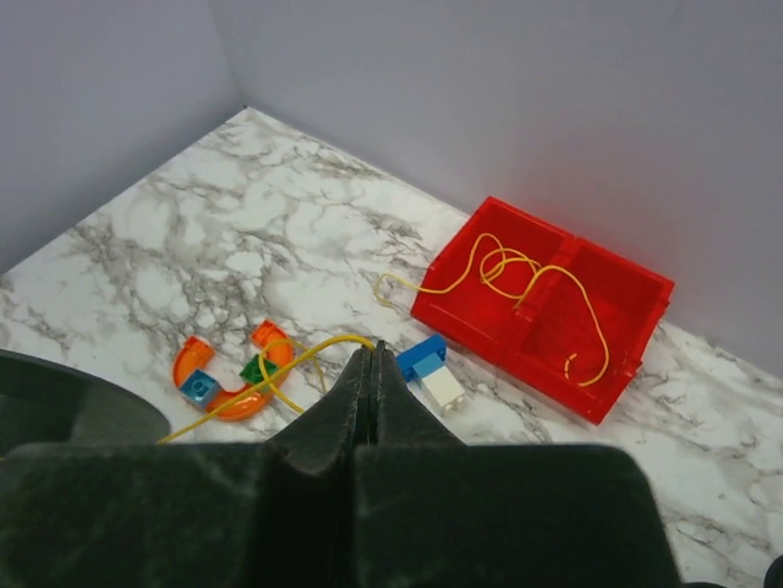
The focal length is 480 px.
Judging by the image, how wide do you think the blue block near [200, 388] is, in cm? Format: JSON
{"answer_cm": 3.6}
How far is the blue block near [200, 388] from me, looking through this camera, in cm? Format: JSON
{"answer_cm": 53.2}
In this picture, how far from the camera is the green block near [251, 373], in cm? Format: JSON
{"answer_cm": 53.2}
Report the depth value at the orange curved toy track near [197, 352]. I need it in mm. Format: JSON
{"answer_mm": 571}
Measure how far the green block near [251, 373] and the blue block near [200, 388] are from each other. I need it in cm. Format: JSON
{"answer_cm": 6.1}
